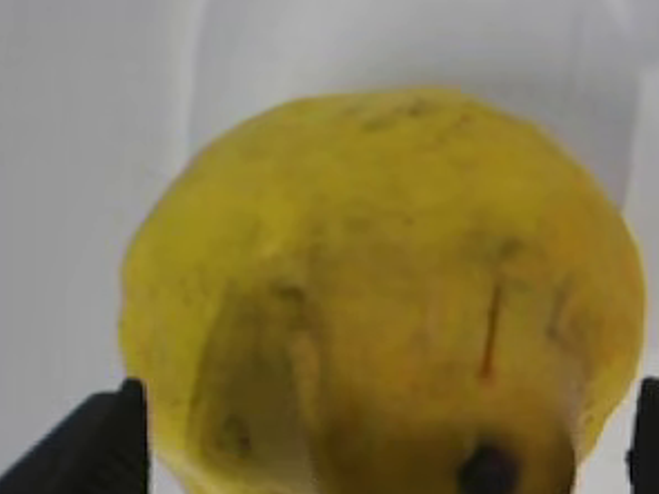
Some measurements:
Query: How much is the distance from point (70,352) to the pear @ (379,314) (centimeters)? Return JSON.
Result: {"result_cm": 10.3}
Query: How much is the distance from point (562,12) to point (395,319) (centimeters)? Return JSON.
Result: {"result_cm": 8.3}
Query: How much is the distance from point (537,455) to point (513,18) (centimeters)? Return JSON.
Result: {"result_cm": 9.3}
Query: How much is the distance from point (386,488) to point (551,470) (centimeters)? Return JSON.
Result: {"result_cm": 1.8}
